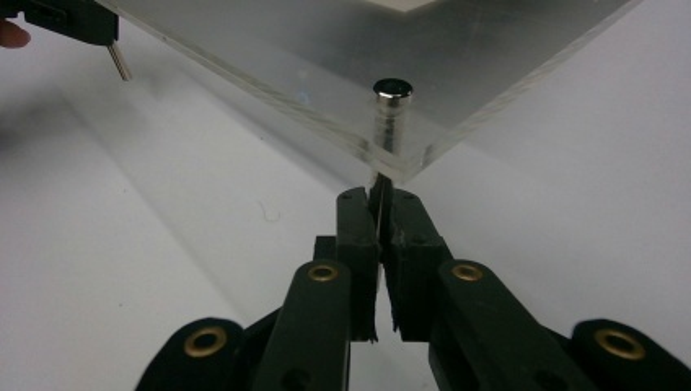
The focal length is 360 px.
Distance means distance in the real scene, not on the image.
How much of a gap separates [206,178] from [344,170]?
0.253ft

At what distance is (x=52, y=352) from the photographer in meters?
0.150

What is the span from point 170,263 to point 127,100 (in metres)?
0.152

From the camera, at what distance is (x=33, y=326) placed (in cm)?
15.9

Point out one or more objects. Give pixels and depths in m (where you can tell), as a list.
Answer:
- sheet (504, 49)
- pin (391, 92): 0.077 m

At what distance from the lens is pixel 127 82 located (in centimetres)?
26.7

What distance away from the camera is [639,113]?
16.7 centimetres

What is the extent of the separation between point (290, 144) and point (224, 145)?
0.136 feet

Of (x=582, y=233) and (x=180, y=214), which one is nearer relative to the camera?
(x=582, y=233)

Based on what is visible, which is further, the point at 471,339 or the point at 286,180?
the point at 286,180

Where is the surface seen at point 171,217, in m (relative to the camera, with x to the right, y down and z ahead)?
(-0.089, 0.012, 0.182)

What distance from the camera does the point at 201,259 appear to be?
0.538 ft

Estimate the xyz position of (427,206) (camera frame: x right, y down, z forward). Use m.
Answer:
(0.037, 0.005, 0.159)

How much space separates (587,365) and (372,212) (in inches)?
1.96

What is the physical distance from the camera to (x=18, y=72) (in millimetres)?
308

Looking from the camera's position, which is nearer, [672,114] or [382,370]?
[382,370]

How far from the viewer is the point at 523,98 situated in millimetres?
186

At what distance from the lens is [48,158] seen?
229 millimetres
